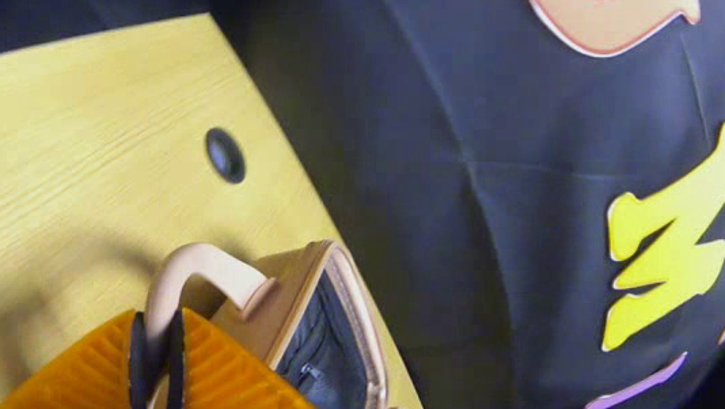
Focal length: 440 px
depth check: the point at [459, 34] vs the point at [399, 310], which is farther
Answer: The point at [399, 310] is further.
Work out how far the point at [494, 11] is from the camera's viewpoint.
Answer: 14.9 in.
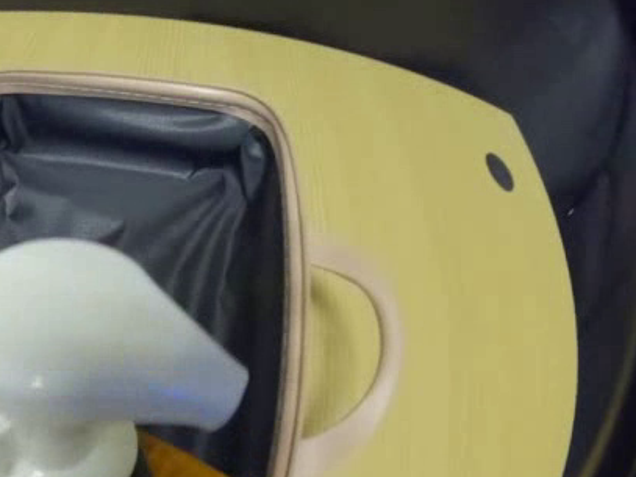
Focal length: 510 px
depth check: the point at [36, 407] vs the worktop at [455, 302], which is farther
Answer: The worktop at [455, 302] is further.
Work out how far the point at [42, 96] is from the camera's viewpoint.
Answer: 11.0 in.
